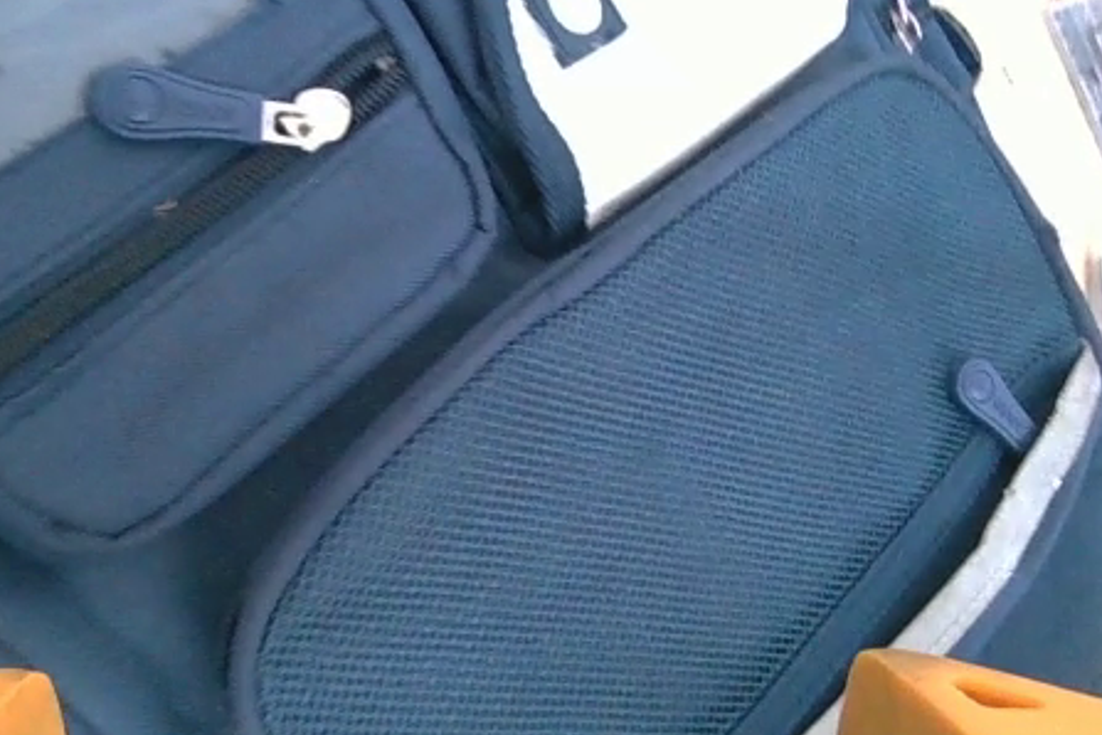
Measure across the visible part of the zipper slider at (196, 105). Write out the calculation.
Physical size ≈ 5.1 cm
Edges: (86, 98), (352, 117)
Size in pixels = √((352 - 86)² + (117 - 98)²) = 267 px
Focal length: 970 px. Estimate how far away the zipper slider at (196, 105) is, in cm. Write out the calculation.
Depth = focal length · physical size / size in pixels = 970 · 5.1 / 267 = 18.5 cm
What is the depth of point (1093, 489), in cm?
26.9
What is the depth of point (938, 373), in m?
0.261
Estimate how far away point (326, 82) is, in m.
0.195
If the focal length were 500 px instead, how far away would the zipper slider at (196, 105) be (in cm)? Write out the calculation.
Depth = focal length · physical size / size in pixels = 500 · 5.1 / 267 = 9.6 cm
